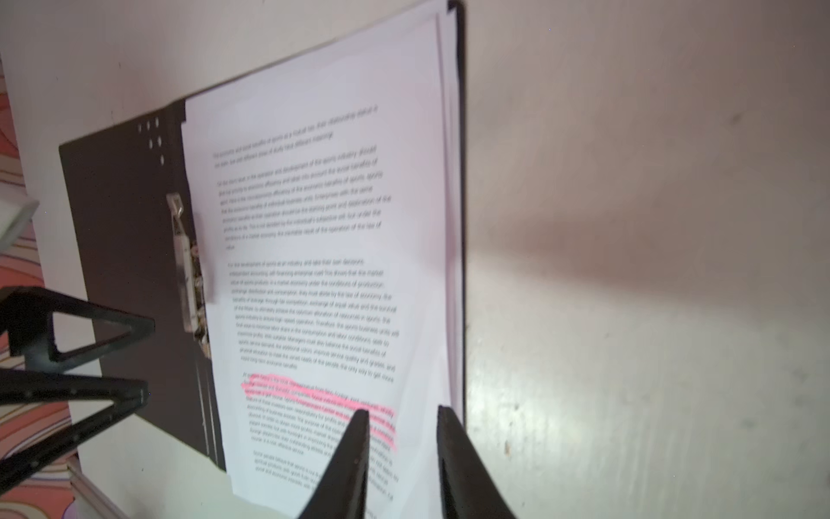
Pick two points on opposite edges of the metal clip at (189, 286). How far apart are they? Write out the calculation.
Real size ≈ 12.7 cm
Opposite edges: (178, 193), (197, 342)
Size in the image = sqrt((197 - 178)^2 + (342 - 193)^2) = 150 px
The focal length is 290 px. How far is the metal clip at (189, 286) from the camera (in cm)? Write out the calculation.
Depth = focal length * real size / size in the image = 290 * 12.7 / 150 = 24.6 cm
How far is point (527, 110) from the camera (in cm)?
12.6
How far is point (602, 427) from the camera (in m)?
0.130
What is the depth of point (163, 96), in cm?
24.8
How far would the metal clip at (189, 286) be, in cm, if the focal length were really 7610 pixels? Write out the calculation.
Depth = focal length * real size / size in the image = 7610 * 12.7 / 150 = 644.3 cm
